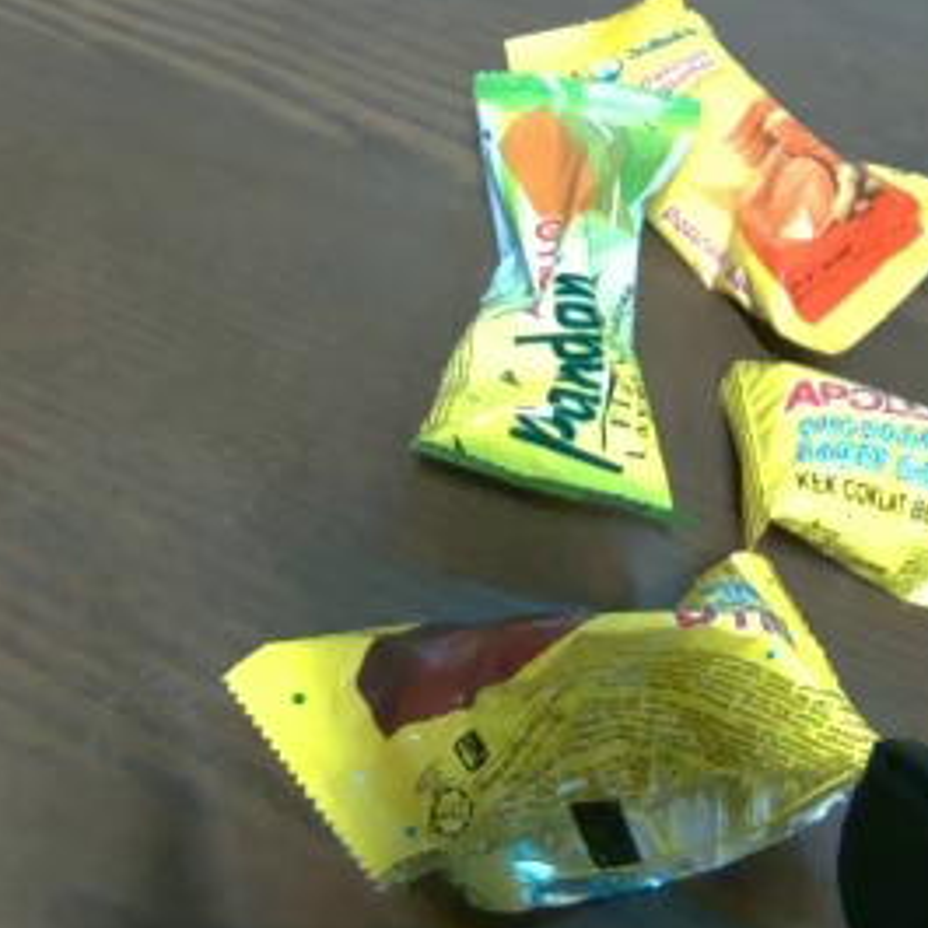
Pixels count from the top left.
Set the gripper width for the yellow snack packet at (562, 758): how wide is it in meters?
0.046
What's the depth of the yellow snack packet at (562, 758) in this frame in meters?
0.181
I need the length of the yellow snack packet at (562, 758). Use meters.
0.090
